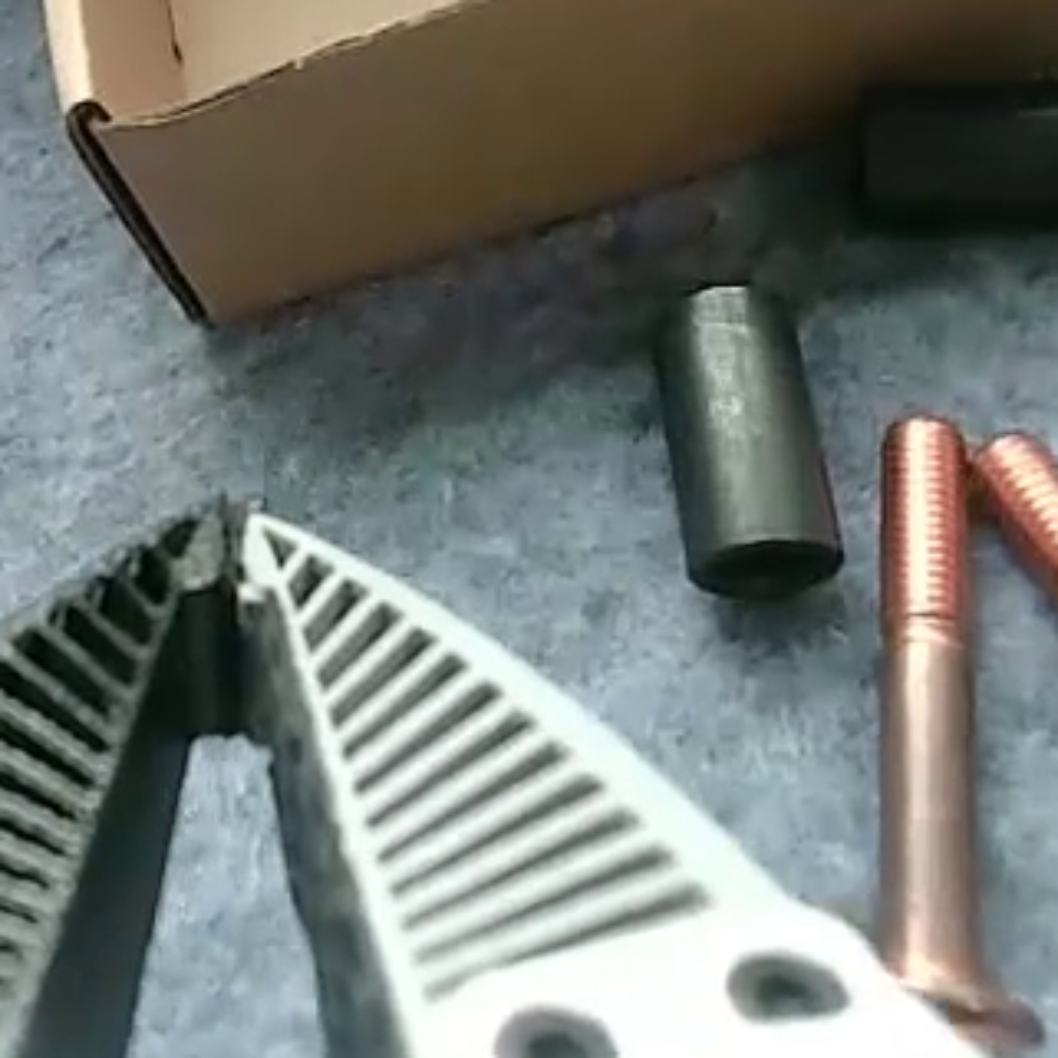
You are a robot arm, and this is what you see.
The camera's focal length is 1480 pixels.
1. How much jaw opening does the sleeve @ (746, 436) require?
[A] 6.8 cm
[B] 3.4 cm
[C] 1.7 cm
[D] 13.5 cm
C
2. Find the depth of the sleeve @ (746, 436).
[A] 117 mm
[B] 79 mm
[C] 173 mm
C
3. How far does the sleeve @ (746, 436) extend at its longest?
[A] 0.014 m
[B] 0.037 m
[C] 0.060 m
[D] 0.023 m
B
